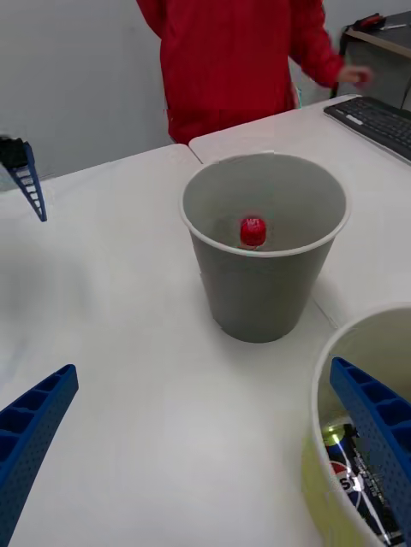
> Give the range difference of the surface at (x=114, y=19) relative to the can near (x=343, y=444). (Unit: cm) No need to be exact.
93
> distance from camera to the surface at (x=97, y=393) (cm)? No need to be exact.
50
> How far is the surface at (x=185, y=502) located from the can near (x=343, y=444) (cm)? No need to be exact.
20
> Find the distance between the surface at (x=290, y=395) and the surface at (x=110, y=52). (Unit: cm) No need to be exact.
153
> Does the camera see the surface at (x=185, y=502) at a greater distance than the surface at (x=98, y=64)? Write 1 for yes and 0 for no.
0
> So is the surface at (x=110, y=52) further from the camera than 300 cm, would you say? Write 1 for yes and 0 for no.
0
